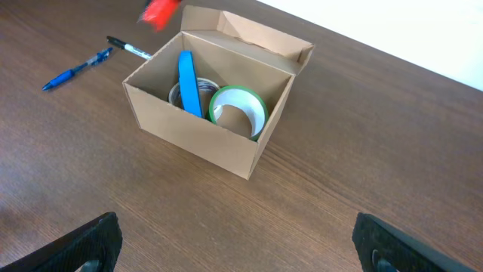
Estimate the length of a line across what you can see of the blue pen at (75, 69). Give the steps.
Real span ≈ 13.5 cm
Edges: (42, 88), (110, 51)
Span in the image = √((110 − 42)² + (88 − 51)²) = 77 px
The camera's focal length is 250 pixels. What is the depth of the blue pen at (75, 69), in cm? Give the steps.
Depth = focal length × real span / span in the image = 250 × 13.5 / 77 = 43.8 cm
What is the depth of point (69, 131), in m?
0.379
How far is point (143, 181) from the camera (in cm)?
34.6
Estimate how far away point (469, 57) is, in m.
0.508
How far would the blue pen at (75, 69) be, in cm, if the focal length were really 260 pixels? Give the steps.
Depth = focal length × real span / span in the image = 260 × 13.5 / 77 = 45.6 cm
